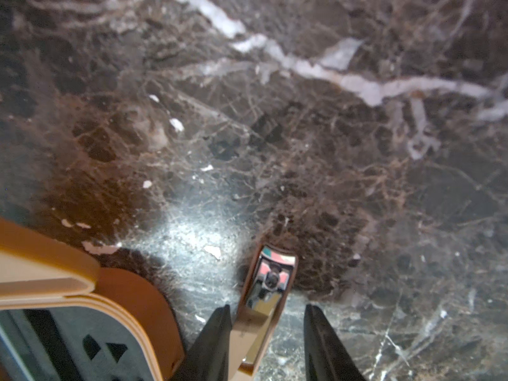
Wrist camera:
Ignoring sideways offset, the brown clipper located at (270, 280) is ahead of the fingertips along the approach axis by 0.9 cm.
